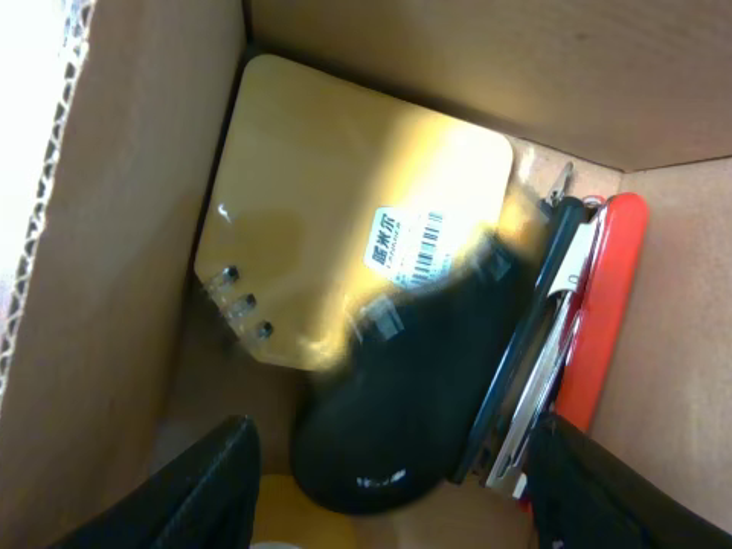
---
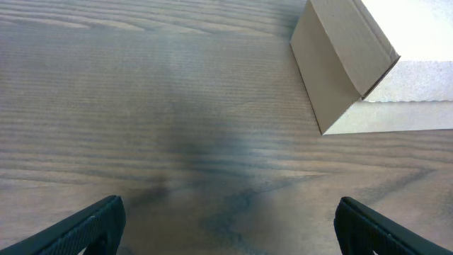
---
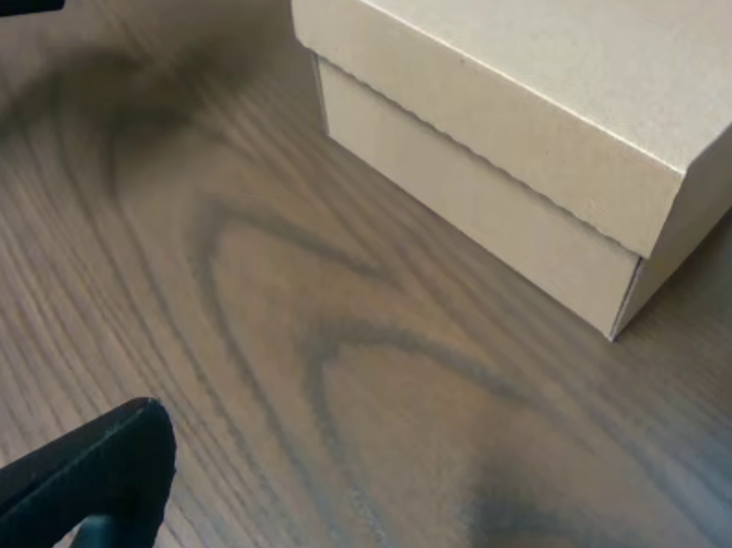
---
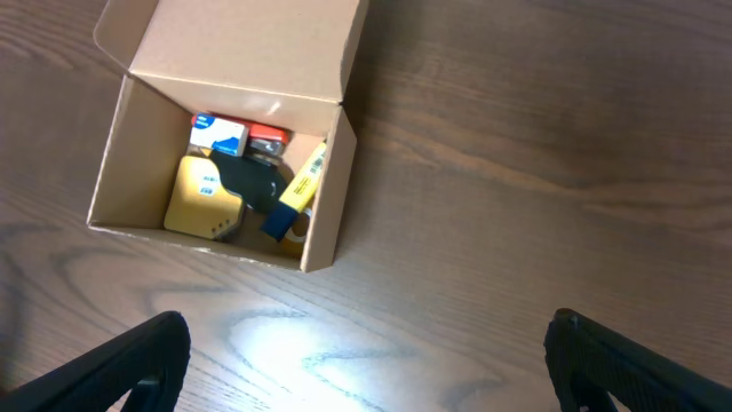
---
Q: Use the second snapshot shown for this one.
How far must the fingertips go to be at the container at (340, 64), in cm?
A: About 15.7 centimetres straight-line.
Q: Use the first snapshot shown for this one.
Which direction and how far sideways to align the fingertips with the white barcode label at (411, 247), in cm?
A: That's 0.6 centimetres right.
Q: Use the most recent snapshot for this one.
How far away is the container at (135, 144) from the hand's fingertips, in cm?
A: I'd put it at 33.2 centimetres.
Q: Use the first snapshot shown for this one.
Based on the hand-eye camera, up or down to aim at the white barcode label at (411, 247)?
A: Up in the wrist-cam view.
